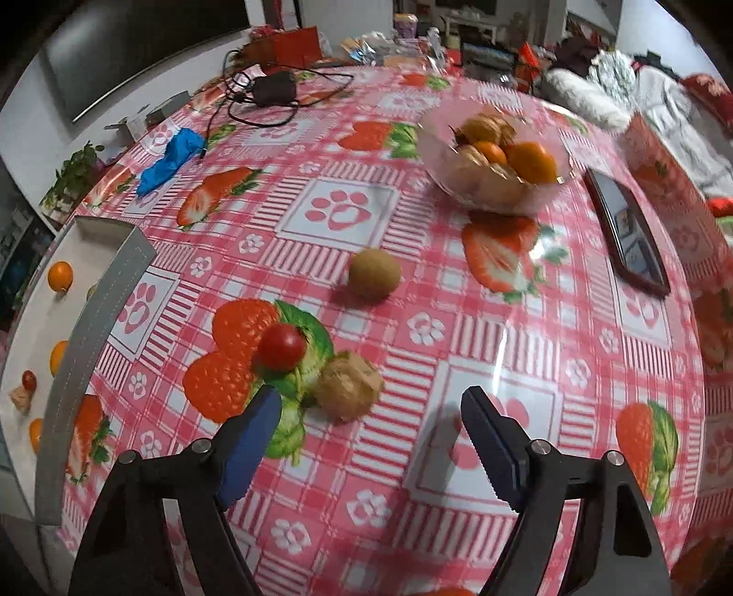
> i need the depth for the surface at (x=305, y=371)
No need to be exact.
136 millimeters
> Range to the surface at (x=584, y=213)? No need to be exact.
189 millimeters
> Is the surface at (x=433, y=197) or is the surface at (x=234, y=354) the farther one from the camera?
the surface at (x=433, y=197)
> How far off is the surface at (x=305, y=371) from the surface at (x=433, y=197)? No need to be exact.
150 millimeters
> How far is the surface at (x=171, y=151) away from the surface at (x=386, y=540)? No need to be exact.
422 millimeters
> Where along the depth axis is the surface at (x=386, y=540), counting from the camera? No need to be exact.
96 millimeters
